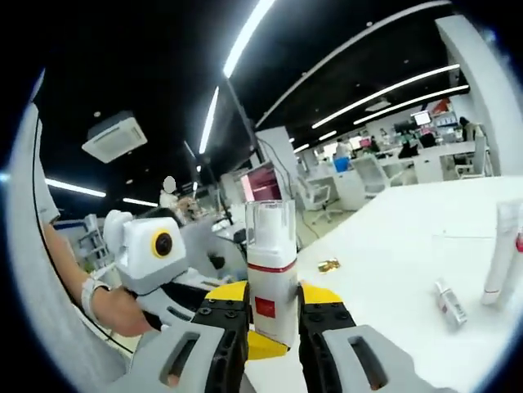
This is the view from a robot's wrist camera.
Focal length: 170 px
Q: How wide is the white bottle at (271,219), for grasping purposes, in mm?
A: 29 mm
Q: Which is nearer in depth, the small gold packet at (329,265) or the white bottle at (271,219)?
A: The white bottle
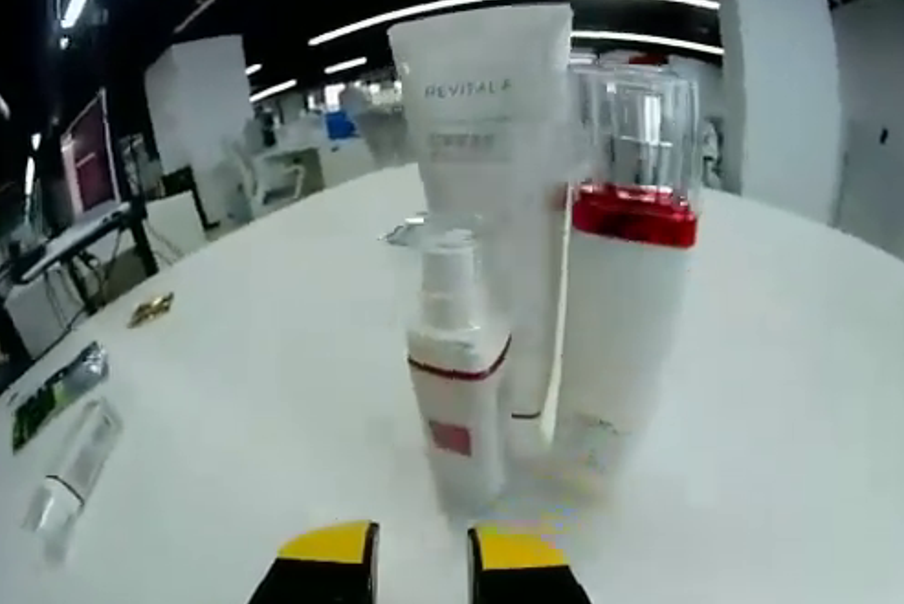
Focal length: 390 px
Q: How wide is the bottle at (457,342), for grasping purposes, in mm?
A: 28 mm
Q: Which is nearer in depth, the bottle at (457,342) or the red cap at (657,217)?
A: The red cap
